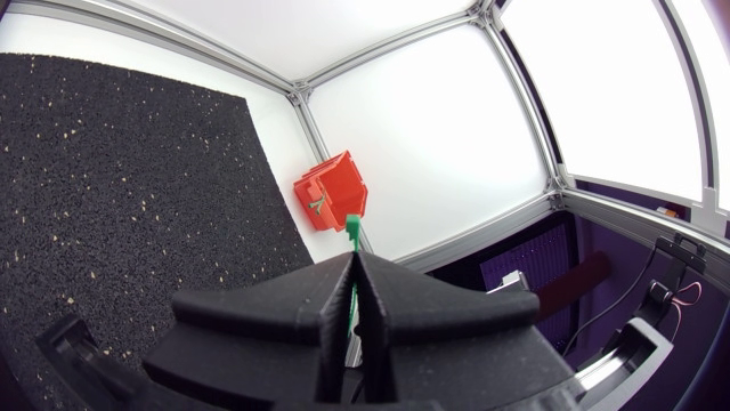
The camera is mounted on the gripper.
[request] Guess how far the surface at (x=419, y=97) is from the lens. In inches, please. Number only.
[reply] 32.0
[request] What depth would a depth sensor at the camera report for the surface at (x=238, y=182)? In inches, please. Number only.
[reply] 15.7
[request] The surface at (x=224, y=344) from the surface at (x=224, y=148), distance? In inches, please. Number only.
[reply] 16.3
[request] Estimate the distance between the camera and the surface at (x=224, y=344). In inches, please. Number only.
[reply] 1.4
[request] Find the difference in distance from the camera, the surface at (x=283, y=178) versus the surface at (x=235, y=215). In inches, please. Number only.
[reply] 9.0
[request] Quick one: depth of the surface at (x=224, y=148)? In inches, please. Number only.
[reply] 15.4
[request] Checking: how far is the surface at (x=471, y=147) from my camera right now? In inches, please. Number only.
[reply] 31.7
